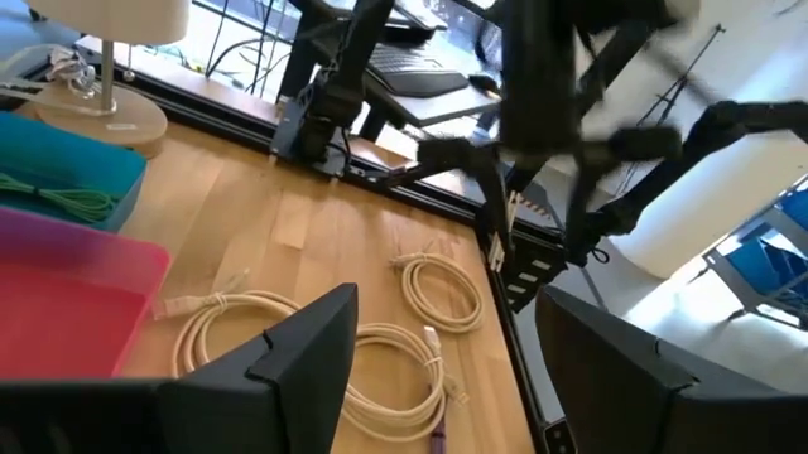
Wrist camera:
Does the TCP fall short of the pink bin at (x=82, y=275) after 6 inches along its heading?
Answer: Yes
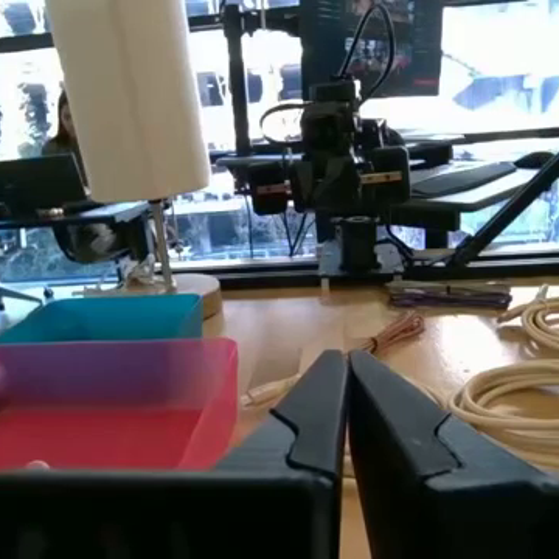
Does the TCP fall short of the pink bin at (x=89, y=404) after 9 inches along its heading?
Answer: Yes
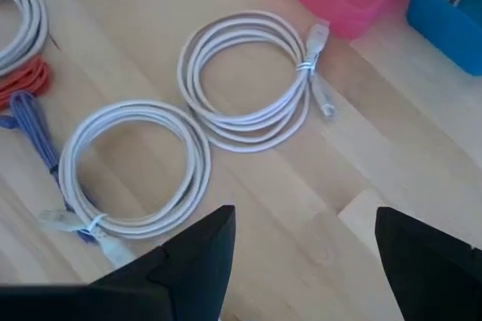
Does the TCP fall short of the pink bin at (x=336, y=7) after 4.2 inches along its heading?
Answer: Yes
